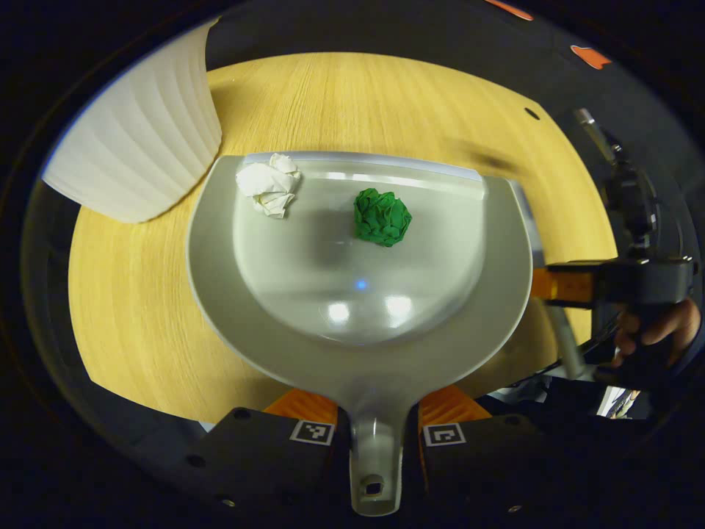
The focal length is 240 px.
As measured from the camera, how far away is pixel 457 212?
0.138 m

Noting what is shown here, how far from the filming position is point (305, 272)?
5.16 inches

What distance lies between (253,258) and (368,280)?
0.226ft

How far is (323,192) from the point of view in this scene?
0.134 meters

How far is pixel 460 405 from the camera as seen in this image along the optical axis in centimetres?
7.5

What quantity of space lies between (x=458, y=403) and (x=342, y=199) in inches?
5.34

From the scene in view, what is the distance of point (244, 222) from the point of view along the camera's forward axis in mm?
132

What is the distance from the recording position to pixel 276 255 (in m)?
0.131

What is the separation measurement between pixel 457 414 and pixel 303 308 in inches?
3.85

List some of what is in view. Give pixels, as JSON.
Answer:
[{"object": "green paper ball", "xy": [382, 216]}, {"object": "dustpan", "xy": [361, 353]}, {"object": "garbage bin", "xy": [141, 147]}]

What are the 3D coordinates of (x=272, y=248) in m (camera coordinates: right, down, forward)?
(-0.047, -0.010, 0.132)

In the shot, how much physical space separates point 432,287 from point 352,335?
5.6 centimetres

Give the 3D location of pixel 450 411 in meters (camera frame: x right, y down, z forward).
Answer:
(0.038, 0.069, 0.072)

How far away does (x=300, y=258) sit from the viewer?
0.434ft

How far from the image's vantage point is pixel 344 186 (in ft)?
0.439
